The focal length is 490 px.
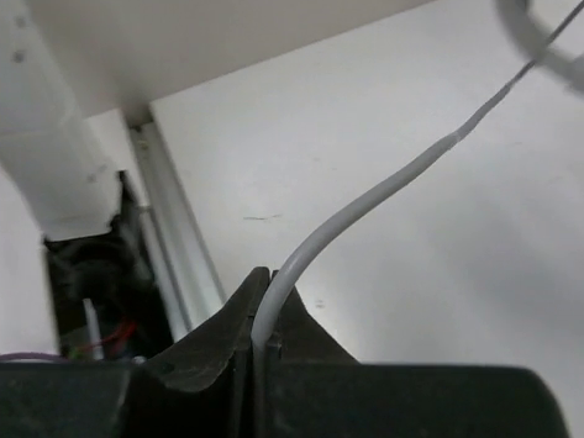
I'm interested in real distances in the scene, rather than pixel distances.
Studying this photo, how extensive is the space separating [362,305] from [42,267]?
35.0 cm

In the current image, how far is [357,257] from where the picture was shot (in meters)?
0.502

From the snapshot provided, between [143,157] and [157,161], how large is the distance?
0.023 meters

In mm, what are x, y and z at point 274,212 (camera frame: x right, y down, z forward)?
(-20, -7, 547)

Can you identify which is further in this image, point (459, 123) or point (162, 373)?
point (459, 123)

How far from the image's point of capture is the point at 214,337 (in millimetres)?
90

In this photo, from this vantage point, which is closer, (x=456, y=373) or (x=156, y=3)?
(x=456, y=373)

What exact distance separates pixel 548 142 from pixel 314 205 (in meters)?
0.285

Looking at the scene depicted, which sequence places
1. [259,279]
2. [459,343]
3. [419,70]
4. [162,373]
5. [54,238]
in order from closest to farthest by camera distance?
[162,373] → [259,279] → [54,238] → [459,343] → [419,70]

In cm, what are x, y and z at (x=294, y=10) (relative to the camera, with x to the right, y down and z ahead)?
(0.3, -29.1, 67.3)

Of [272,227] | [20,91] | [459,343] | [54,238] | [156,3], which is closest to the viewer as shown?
[20,91]

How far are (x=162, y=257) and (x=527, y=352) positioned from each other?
0.374 metres

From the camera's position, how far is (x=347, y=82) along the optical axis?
66.3 centimetres

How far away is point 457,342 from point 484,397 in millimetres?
442

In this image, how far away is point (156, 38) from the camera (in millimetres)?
623

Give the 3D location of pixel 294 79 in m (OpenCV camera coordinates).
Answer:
(0.003, -0.195, 0.678)

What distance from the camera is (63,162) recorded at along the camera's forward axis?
31.6 cm

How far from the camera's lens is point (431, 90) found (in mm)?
635

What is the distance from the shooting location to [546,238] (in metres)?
0.491

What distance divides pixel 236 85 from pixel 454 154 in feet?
1.029

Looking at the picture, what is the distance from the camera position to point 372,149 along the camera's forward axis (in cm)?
58.5

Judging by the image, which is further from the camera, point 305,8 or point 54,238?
point 305,8

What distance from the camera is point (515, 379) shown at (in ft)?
0.107
